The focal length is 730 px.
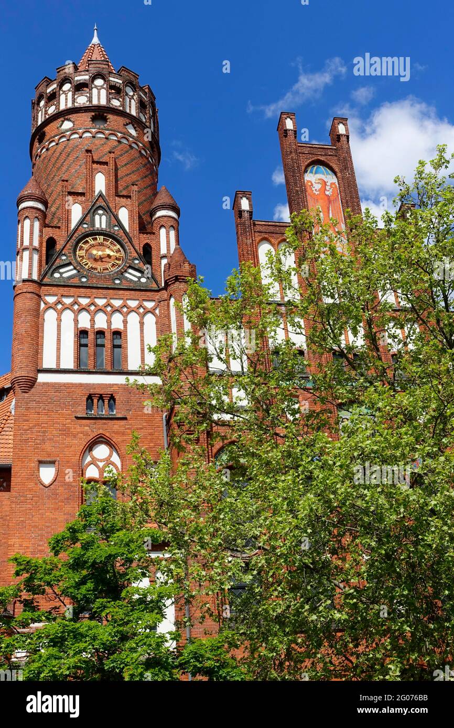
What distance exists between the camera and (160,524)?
50.4 feet

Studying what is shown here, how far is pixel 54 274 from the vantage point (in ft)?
77.3

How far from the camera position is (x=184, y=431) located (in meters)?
19.9

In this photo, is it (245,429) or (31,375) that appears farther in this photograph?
(31,375)

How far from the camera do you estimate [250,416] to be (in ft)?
52.9

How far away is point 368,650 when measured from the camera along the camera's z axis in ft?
45.0

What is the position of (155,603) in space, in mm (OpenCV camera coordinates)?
(-1340, 4491, 13734)

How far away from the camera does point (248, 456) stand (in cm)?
1581

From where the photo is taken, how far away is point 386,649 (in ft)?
39.0

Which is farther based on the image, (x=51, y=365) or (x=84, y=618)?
(x=51, y=365)

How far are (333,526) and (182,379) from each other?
30.4 ft

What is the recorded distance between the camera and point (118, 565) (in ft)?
54.9

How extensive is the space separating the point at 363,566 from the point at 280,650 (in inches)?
82.1

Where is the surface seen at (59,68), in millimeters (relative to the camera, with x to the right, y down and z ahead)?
(-6932, -12227, 30359)

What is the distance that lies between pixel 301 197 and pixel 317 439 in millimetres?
13189

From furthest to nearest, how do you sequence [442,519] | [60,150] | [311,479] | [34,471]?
[60,150], [34,471], [311,479], [442,519]

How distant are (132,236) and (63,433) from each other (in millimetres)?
7923

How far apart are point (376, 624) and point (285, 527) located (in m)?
2.15

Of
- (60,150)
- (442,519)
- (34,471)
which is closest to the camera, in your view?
(442,519)

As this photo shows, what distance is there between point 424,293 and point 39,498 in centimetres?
1123

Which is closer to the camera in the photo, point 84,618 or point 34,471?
point 84,618

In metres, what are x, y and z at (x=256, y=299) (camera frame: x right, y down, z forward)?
(0.67, -1.46, 16.64)

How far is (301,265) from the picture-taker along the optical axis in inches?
632
